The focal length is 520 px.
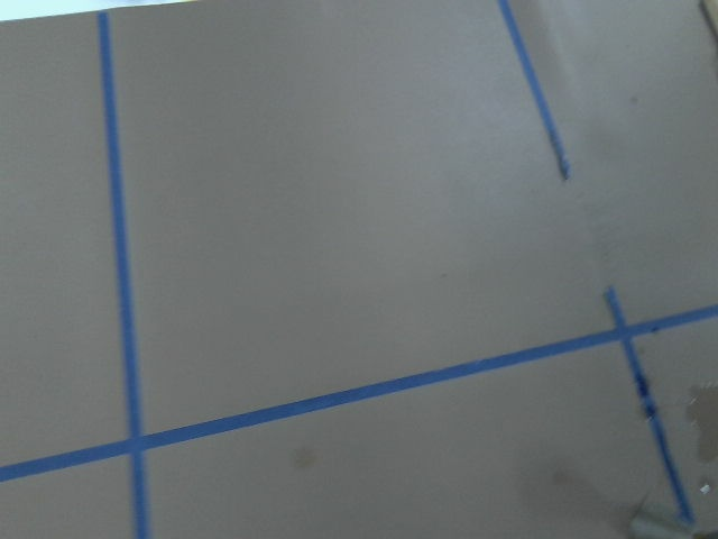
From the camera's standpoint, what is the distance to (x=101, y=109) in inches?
17.45

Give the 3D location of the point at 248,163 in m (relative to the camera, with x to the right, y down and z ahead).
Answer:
(-0.095, -0.093, 0.446)

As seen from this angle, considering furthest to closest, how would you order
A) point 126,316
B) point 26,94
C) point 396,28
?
point 396,28 > point 26,94 > point 126,316

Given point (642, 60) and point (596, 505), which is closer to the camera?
point (596, 505)

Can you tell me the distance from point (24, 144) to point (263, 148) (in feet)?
0.629

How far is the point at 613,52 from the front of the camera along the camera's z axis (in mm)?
548

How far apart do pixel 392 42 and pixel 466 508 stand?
42.1 cm

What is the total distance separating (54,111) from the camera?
43.7cm

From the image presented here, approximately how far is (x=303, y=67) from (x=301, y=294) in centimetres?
22.1

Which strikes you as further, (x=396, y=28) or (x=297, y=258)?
(x=396, y=28)

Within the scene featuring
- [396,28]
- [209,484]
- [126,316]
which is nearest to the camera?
[209,484]

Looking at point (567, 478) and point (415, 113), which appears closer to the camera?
point (567, 478)

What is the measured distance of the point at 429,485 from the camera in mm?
378

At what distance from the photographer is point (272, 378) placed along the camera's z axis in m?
0.388

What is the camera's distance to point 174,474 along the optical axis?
1.173 ft

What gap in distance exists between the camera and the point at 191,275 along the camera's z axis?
1.332 feet

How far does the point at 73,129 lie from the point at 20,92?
0.059m

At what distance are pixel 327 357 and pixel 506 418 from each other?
146 mm

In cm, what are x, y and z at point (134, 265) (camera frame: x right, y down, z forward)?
(-17.4, -0.5, 40.2)

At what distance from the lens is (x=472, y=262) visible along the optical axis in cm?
44.4

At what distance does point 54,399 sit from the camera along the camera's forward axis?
1.190 feet

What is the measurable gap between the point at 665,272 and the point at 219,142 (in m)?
0.412

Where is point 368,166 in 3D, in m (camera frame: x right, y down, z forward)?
(0.008, -0.093, 0.461)
